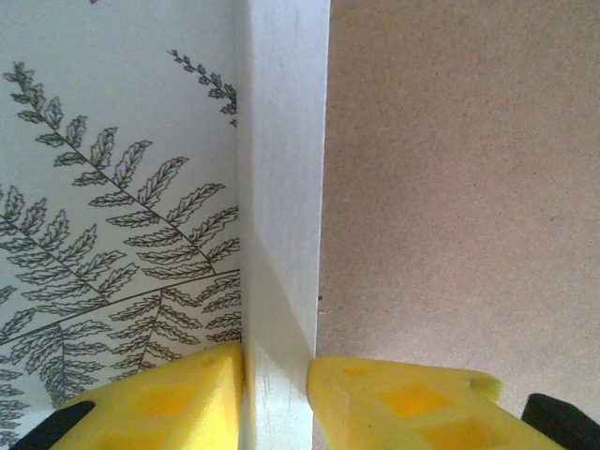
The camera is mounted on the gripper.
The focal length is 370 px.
Which is nearer to us in this shot, pixel (232, 295) or pixel (428, 397)?
A) pixel (232, 295)
B) pixel (428, 397)
B) pixel (428, 397)
I want the one farther from the camera, pixel (549, 271) or pixel (152, 234).
A) pixel (152, 234)
B) pixel (549, 271)
B) pixel (549, 271)
Find the distance between pixel (100, 285) and the camera.
A) 5.3 centimetres
B) 8.2 centimetres
B) 8.2 centimetres
